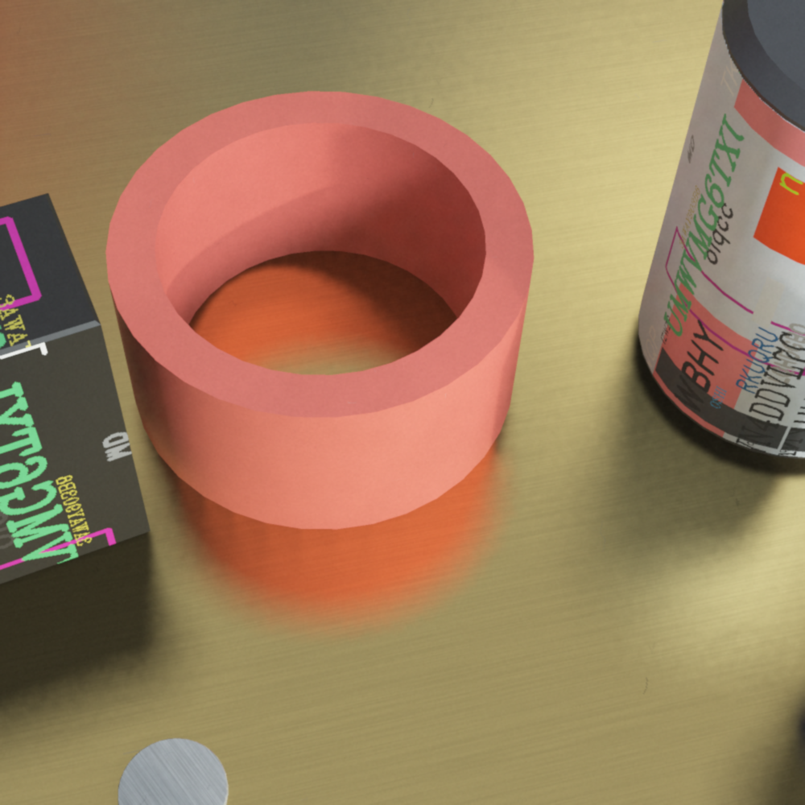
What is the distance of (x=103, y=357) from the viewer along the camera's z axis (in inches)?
10.86

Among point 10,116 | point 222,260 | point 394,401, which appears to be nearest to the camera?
point 394,401

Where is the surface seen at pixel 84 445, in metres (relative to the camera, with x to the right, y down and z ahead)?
(-0.067, 0.009, 0.296)

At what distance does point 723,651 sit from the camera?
32.2 cm

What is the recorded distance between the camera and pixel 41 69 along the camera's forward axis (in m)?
0.422

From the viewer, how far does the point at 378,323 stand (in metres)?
0.372

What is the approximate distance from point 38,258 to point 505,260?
0.348ft

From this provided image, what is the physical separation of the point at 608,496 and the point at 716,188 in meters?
0.083

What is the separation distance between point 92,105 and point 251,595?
16.8cm

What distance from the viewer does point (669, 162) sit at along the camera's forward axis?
1.340ft

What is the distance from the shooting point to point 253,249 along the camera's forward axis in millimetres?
377

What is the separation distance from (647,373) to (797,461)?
4.4 centimetres

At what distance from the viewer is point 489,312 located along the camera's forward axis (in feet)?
1.031

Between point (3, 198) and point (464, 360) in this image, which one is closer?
point (464, 360)

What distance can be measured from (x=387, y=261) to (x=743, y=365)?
106mm

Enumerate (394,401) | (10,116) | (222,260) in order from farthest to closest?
(10,116), (222,260), (394,401)

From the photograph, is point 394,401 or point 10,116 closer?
point 394,401

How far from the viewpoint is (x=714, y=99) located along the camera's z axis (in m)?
0.292

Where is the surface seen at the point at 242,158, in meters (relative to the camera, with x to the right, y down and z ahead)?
(-0.039, -0.060, 0.348)

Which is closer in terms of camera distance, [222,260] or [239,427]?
[239,427]

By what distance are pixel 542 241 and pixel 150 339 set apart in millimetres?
128

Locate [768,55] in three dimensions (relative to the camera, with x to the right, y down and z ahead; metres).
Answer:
(0.071, -0.067, 0.273)

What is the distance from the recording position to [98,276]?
0.378 meters
